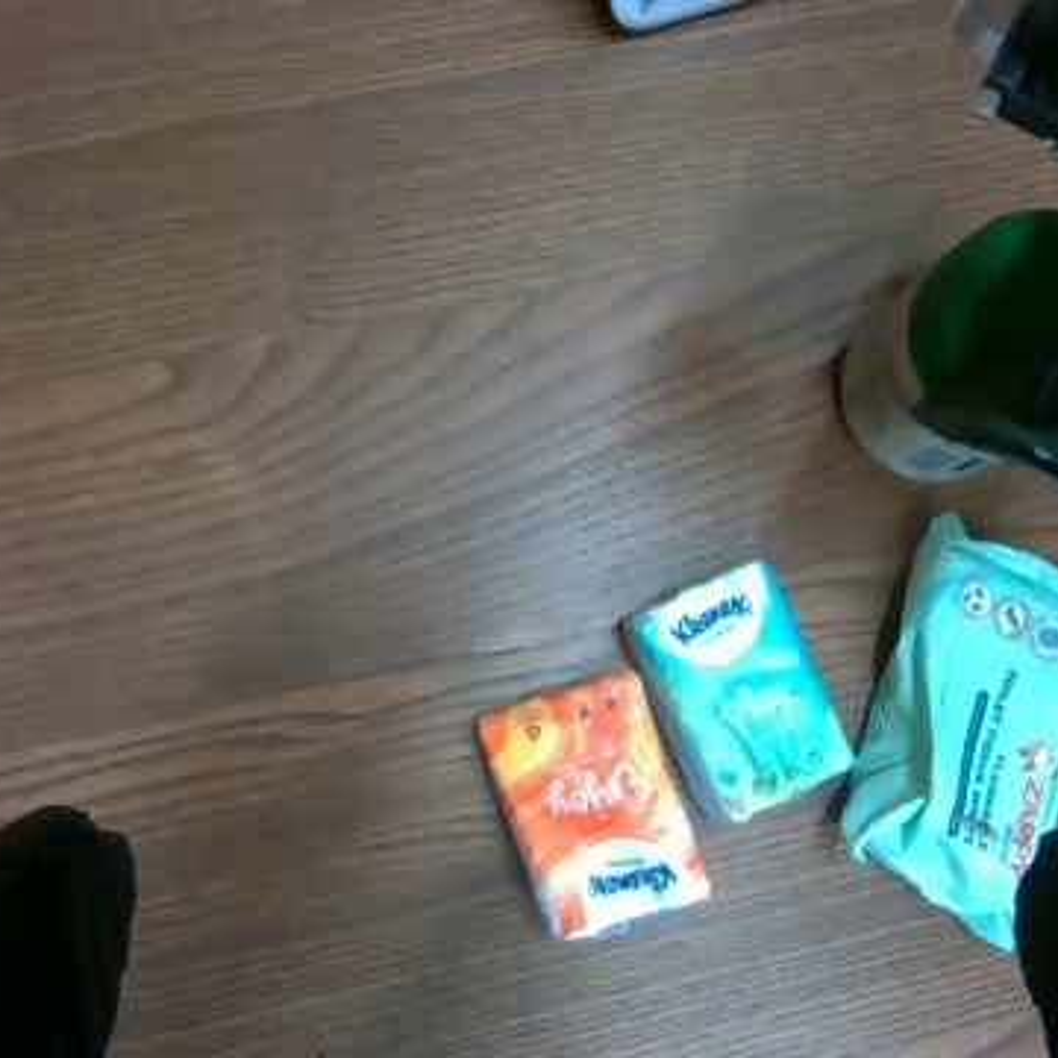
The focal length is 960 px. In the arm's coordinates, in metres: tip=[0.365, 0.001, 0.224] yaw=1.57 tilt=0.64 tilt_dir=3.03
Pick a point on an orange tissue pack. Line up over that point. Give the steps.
Orange tissue pack: at (574, 747)
Where the gripper would land: (511, 755)
Error right in the image ≈ 0.019 m
Error up in the image ≈ 0.003 m
Image right, in the arm's axes = (cos(yaw), sin(yaw)) = (cos(1.57), sin(1.57)) = (0.001, 1.000)
Image up, in the arm's axes = (-sin(yaw), cos(yaw)) = (-1.000, 0.001)
Move = error right × image right + error up × image up = 0.019 × (0.001, 1.000) + 0.003 × (-1.000, 0.001) = (-0.003, 0.019) m
Target = tip + move = (0.365, 0.001) + (-0.003, 0.019) = (0.362, 0.020) m
Distance to move = √((-0.003)² + 0.019²) = 0.019 m
Lined up already (within 0.02 m)? 0.019 < 0.02, so yes
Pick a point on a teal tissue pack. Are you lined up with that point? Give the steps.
Teal tissue pack: at (718, 645)
Where the gripper would land: (511, 755)
Error right in the image ≈ 0.065 m
Error up in the image ≈ 0.035 m
Image right, in the arm's axes = (cos(yaw), sin(yaw)) = (cos(1.57), sin(1.57)) = (0.001, 1.000)
Image up, in the arm's axes = (-sin(yaw), cos(yaw)) = (-1.000, 0.001)
Move = error right × image right + error up × image up = 0.065 × (0.001, 1.000) + 0.035 × (-1.000, 0.001) = (-0.035, 0.065) m
Target = tip + move = (0.365, 0.001) + (-0.035, 0.065) = (0.330, 0.066) m
Distance to move = √((-0.035)² + 0.065²) = 0.074 m
Lined up (within 0.02 m)? 0.074 ≥ 0.02, so no
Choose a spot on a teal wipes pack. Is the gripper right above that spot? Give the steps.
Teal wipes pack: at (985, 703)
Where the gripper would land: (511, 755)
Error right in the image ≈ 0.156 m
Error up in the image ≈ 0.018 m
Image right, in the arm's axes = (cos(yaw), sin(yaw)) = (cos(1.57), sin(1.57)) = (0.001, 1.000)
Image up, in the arm's axes = (-sin(yaw), cos(yaw)) = (-1.000, 0.001)
Move = error right × image right + error up × image up = 0.156 × (0.001, 1.000) + 0.018 × (-1.000, 0.001) = (-0.018, 0.156) m
Target = tip + move = (0.365, 0.001) + (-0.018, 0.156) = (0.347, 0.157) m
Distance to move = √((-0.018)² + 0.156²) = 0.157 m
Lined up (within 0.02 m)? 0.157 ≥ 0.02, so no
